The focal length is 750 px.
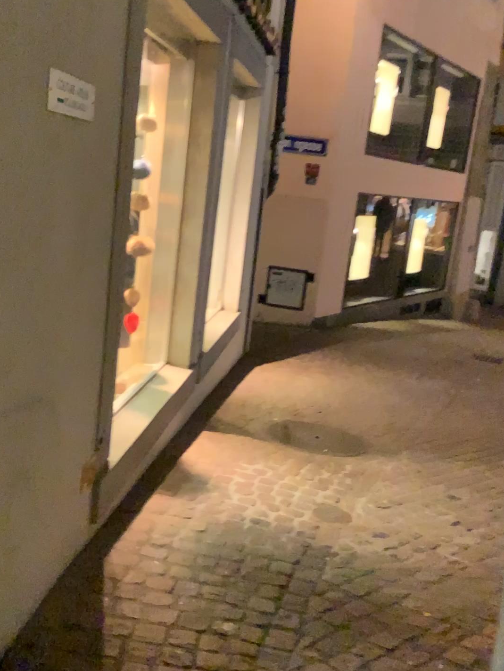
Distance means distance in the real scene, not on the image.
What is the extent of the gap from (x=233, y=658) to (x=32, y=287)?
1275 millimetres

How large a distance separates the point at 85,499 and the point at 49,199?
49.1 inches

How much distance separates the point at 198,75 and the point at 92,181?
2169mm

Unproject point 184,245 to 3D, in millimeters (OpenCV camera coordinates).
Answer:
(-406, -541, 4489)

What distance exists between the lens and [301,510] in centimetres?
356

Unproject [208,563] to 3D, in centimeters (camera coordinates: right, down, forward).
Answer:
(-17, 87, 289)

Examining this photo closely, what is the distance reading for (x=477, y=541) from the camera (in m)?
3.29

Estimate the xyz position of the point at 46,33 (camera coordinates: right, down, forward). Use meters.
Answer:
(-0.49, -0.72, 1.78)

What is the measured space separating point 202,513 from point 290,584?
652 mm

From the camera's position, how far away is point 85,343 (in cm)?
250

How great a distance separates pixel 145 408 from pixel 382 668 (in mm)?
1890

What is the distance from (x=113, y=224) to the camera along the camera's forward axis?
103 inches

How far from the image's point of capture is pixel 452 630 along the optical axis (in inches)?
99.5

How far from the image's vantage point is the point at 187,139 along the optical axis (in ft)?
14.2

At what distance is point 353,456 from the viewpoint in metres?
4.48

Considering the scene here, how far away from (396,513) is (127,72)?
7.70 feet

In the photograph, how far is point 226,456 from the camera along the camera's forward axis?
4152mm

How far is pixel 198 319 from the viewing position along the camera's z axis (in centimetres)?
464
